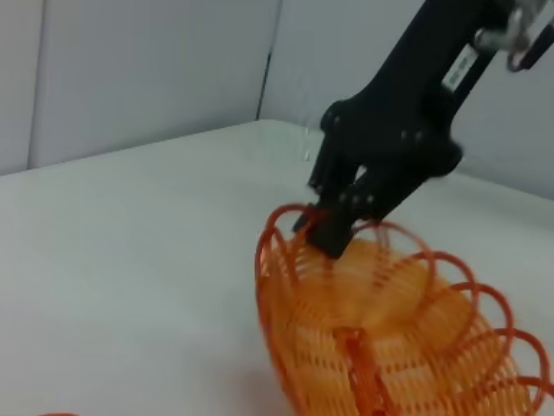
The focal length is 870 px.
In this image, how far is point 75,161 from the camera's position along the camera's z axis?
0.686m

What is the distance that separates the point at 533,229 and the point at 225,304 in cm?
36.7

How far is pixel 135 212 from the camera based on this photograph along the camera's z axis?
1.990 ft

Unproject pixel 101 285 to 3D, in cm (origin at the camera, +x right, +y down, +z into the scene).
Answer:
(-9.8, 4.3, 48.3)

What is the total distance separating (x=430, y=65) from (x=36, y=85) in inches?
13.03

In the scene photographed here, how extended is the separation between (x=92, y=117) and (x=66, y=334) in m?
0.307

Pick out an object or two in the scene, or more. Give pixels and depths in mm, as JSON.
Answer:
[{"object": "basket", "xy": [405, 382], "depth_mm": 399}]

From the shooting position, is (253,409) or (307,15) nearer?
(253,409)

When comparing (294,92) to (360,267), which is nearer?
(360,267)

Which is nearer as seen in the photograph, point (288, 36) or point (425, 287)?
point (425, 287)

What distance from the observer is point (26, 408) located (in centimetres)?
35.8

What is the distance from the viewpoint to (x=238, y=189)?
70.6cm

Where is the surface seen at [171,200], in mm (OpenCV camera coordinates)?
(-78, -5, 646)

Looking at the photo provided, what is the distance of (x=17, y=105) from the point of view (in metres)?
0.612

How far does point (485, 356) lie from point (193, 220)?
26.7cm

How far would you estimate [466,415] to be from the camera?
1.253ft

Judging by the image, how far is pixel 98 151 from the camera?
2.352 feet

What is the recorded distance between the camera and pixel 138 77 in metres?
0.736
